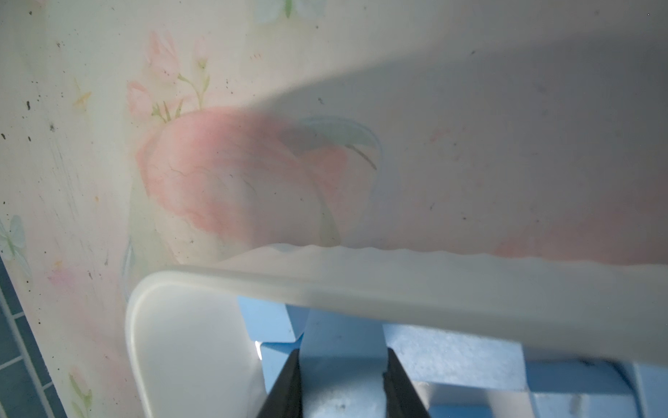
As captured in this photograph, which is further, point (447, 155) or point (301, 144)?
point (301, 144)

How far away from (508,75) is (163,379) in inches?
7.43

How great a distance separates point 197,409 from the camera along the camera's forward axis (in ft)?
0.417

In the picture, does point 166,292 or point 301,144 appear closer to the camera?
point 166,292

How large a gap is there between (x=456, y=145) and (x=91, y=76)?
25.4cm

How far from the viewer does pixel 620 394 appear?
79 mm

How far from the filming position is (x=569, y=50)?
0.083 metres

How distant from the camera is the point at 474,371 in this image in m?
0.096

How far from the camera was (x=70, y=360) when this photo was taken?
325mm

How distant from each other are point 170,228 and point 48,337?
0.349 m

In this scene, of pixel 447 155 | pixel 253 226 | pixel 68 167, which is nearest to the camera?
pixel 447 155

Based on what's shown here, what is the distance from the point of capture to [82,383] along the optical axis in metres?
0.328

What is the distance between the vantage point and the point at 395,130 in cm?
10.8

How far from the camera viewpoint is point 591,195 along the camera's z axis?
0.085 m

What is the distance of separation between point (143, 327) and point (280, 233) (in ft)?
0.239

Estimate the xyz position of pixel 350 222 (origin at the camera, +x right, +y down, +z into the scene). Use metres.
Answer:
(0.008, 0.007, 0.124)

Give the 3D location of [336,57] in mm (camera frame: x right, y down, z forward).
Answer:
(1, -64, 114)

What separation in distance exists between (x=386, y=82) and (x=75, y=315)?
408 millimetres

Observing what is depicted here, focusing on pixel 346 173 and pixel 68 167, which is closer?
pixel 346 173

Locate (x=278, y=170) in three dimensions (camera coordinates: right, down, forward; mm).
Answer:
(-30, -20, 137)

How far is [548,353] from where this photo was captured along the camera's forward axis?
0.318 ft

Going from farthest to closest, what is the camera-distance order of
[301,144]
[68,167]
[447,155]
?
[68,167] > [301,144] > [447,155]

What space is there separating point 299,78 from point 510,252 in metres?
0.119
